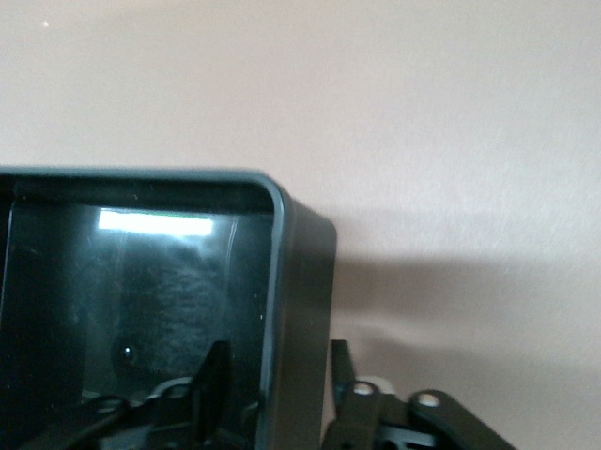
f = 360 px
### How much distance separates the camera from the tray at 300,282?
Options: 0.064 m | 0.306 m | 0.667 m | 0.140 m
0.140 m

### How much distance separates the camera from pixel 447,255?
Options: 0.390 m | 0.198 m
0.198 m

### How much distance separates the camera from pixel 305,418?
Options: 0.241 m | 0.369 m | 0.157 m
0.157 m

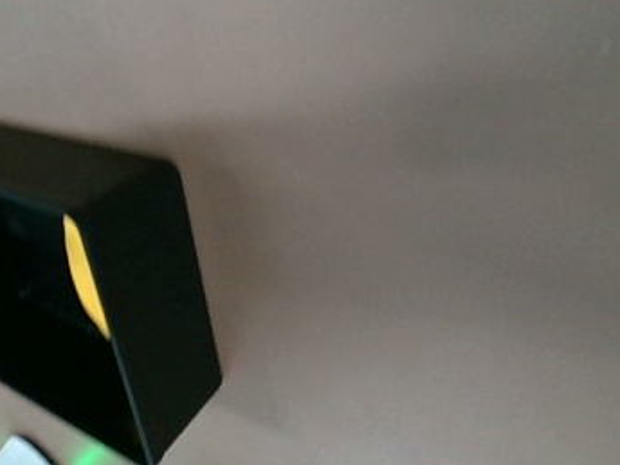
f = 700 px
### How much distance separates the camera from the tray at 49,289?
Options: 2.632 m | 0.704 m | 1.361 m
0.704 m

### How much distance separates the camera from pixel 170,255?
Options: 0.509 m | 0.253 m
0.509 m

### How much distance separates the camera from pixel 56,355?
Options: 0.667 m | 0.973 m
0.667 m

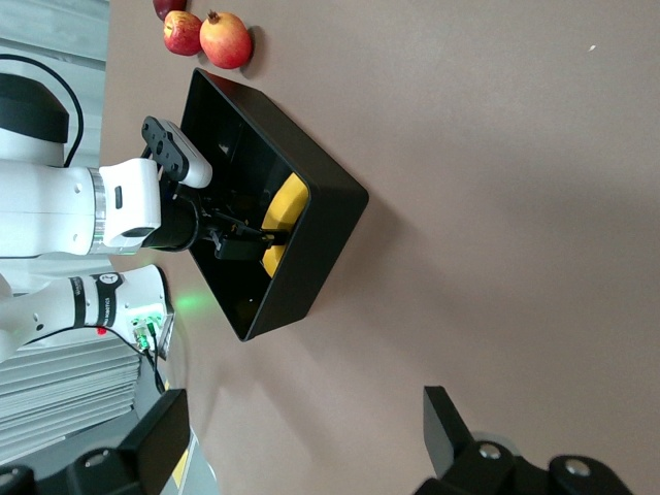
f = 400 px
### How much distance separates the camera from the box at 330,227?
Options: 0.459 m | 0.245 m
0.459 m

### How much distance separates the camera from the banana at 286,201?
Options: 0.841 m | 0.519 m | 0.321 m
0.519 m

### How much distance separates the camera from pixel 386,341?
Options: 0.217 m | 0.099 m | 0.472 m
0.472 m

